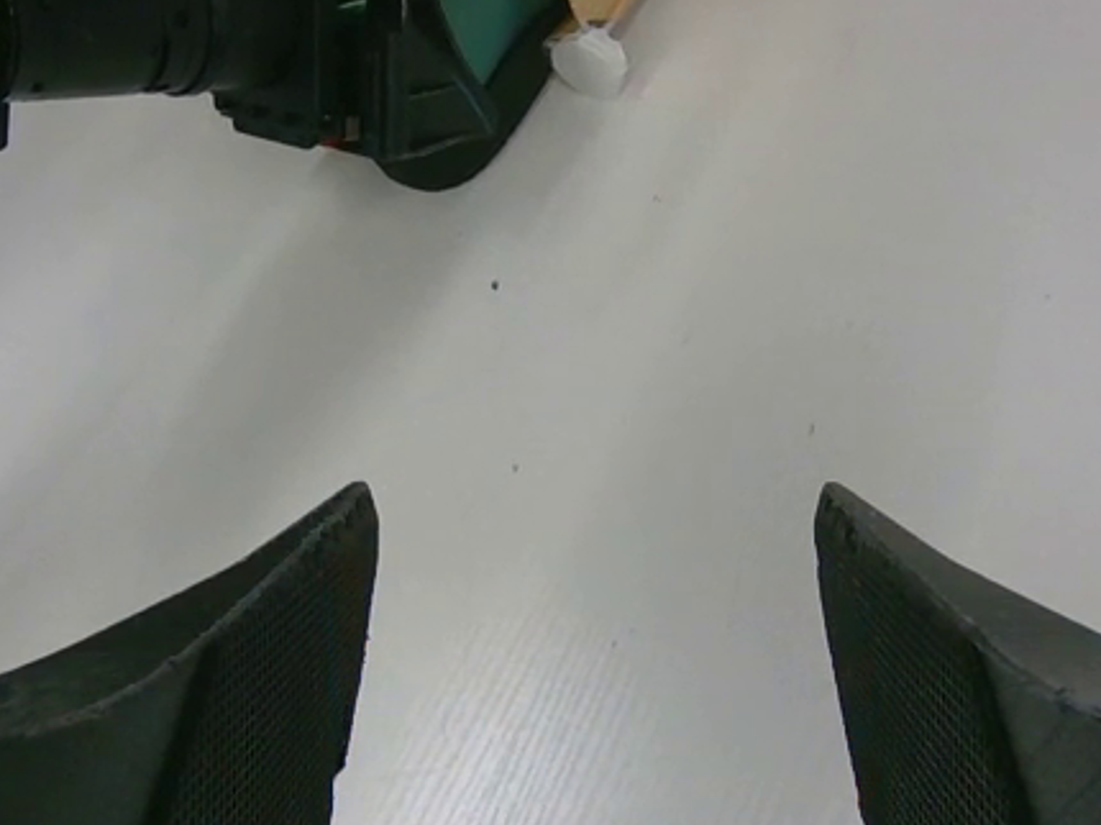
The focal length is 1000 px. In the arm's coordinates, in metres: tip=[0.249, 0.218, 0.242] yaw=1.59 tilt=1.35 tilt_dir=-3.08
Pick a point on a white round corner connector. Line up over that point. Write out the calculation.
White round corner connector: pixel (590, 60)
Spot straight below the gripper: (740, 727)
Offset right in the image: about -0.044 m
Offset up in the image: about 0.292 m
Image right, in the arm's axes = (cos(yaw), sin(yaw)) = (cos(1.59), sin(1.59)) = (-0.019, 1.000)
Image up, in the arm's axes = (-sin(yaw), cos(yaw)) = (-1.000, -0.019)
Move = offset right * image right + offset up * image up = -0.044 * (-0.019, 1.000) + 0.292 * (-1.000, -0.019) = (-0.291, -0.050) m
New position = tip + move = (0.249, 0.218) + (-0.291, -0.050) = (-0.042, 0.168) m
Length of the move = sqrt((-0.291)^2 + (-0.050)^2) = 0.295 m
Lined up already (within 0.02 m)? 0.295 >= 0.02, so no
